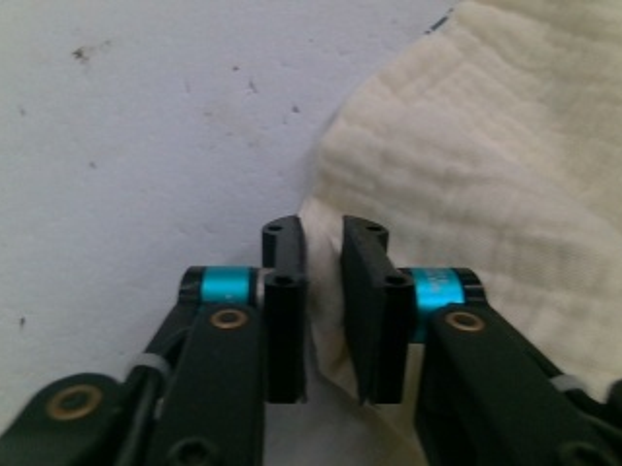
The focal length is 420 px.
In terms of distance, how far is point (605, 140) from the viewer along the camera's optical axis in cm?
12.3

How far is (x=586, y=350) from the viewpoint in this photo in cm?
9.5

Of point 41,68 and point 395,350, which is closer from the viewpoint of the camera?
point 395,350

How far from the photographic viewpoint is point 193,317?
0.244ft

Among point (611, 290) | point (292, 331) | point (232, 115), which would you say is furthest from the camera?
point (232, 115)

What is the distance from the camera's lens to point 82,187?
0.389ft

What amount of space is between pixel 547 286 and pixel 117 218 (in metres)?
0.111

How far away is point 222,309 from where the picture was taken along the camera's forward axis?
7.1 cm

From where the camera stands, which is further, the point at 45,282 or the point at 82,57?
the point at 82,57

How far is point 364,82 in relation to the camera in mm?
135

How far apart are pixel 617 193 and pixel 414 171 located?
0.054 meters

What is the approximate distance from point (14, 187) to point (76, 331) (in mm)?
49

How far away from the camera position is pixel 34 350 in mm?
102

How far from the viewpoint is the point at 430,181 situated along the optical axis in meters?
0.106

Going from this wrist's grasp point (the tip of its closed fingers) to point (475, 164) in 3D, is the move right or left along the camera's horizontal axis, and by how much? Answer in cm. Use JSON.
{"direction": "right", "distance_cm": 3.9}

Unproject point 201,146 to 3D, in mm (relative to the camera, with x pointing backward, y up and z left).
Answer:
(-126, 26, 34)

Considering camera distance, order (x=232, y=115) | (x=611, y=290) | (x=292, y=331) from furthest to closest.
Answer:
1. (x=232, y=115)
2. (x=611, y=290)
3. (x=292, y=331)

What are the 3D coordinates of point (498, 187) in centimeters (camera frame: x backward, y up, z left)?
(-10.4, 1.1, -4.5)

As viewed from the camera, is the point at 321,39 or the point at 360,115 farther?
the point at 321,39

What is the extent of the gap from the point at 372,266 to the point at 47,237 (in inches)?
3.58

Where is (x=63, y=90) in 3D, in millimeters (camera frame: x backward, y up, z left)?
(-130, 46, 80)

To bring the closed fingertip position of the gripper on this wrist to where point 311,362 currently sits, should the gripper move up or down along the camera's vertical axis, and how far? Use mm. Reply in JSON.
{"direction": "down", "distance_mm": 20}

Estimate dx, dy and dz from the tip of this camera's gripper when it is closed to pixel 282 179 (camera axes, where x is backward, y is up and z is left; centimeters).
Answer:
(-1.1, 2.3, 1.0)

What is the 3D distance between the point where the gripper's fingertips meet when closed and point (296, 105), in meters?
0.053

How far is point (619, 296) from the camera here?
99 mm

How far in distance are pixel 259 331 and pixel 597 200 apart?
0.098 m

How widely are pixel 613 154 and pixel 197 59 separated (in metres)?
0.127
